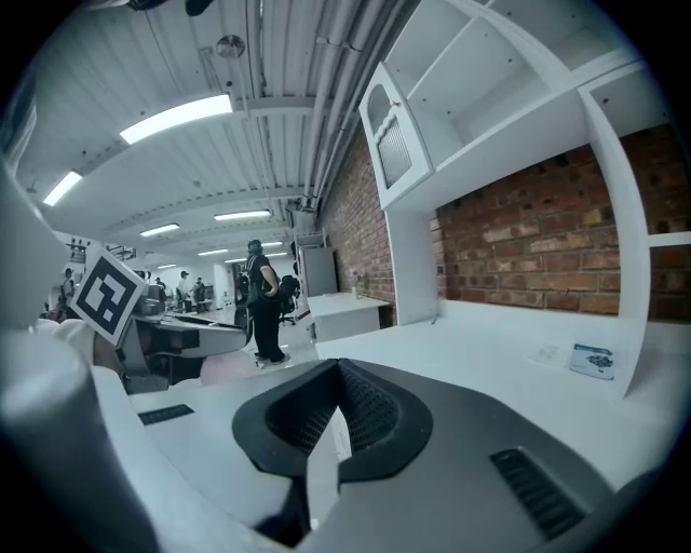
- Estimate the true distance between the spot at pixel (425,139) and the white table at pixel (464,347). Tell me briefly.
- Best guess: 0.64 meters.
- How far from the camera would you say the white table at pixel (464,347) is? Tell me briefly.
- The camera is 0.40 meters from the white table at pixel (464,347).
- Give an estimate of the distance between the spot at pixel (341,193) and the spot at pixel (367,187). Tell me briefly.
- About 0.83 meters, straight-line.
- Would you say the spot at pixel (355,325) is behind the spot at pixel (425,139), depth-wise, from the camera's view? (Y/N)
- Y
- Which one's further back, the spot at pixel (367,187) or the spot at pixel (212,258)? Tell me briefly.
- My answer is the spot at pixel (212,258).
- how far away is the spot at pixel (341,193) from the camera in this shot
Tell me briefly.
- Somewhere near 2.12 meters.
